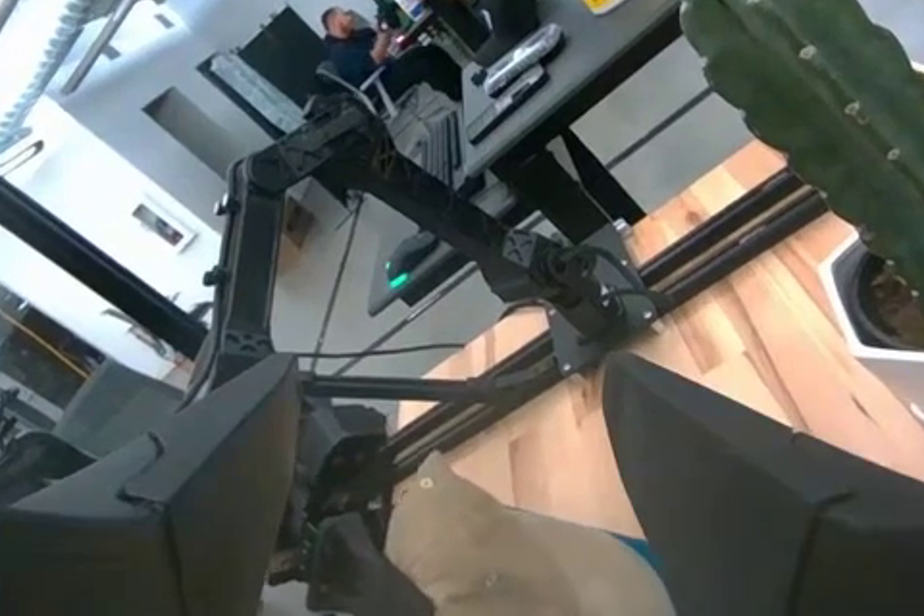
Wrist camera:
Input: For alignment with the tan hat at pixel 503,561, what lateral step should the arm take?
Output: 4.8 centimeters right.
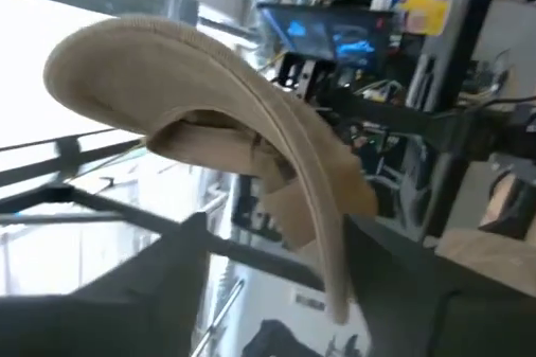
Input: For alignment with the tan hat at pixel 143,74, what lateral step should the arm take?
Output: 5.5 centimeters left.
